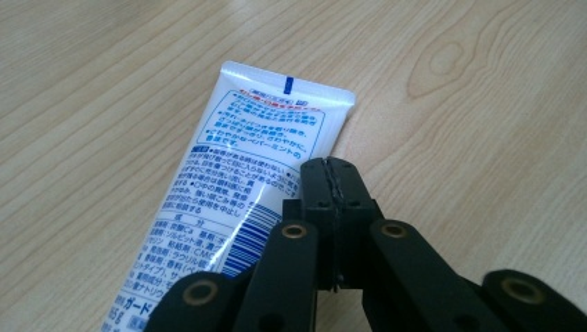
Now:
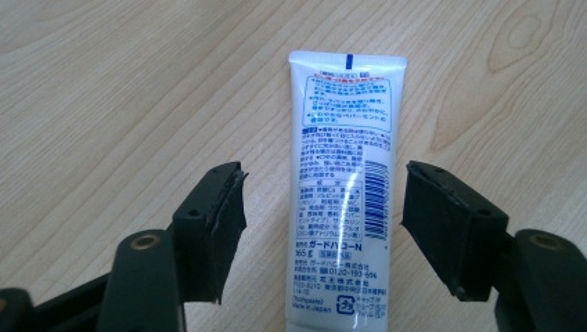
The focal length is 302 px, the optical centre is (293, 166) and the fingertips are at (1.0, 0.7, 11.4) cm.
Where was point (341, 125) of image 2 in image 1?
[239, 150]
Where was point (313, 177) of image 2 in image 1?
[174, 209]
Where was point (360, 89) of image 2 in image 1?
[287, 116]
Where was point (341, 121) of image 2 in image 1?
[241, 145]
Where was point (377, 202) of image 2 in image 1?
[242, 261]
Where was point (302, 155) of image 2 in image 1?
[178, 178]
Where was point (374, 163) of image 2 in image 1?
[262, 209]
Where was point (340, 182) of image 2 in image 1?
[204, 223]
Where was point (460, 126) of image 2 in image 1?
[376, 158]
